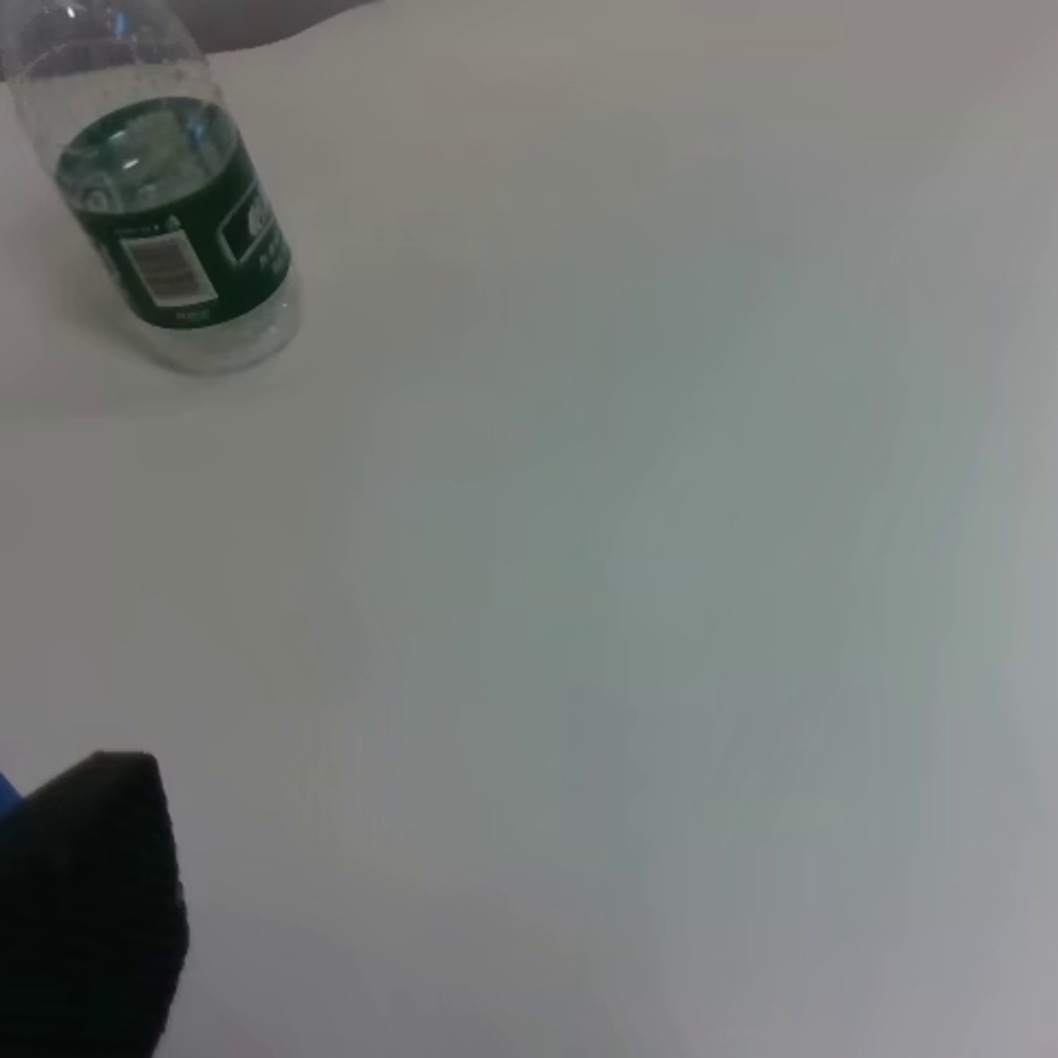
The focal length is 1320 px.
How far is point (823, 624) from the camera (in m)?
0.373
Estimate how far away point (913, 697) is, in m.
0.357
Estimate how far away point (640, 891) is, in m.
0.330
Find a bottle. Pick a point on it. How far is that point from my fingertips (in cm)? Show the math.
Where the fingertips would meet: at (750, 878), depth ~ 12.0 cm
Bottle: at (162, 221), depth ~ 40.5 cm
Ahead = object depth - fingertip depth = 40.5 - 12.0 = 28.5 cm
Right of the fingertips ~ -16.7 cm
Down from the fingertips ~ -12.6 cm
Distance = sqrt(ahead**2 + right**2 + down**2) = sqrt(28.5**2 + (-16.7)**2 + (-12.6)**2) = 35.4 cm
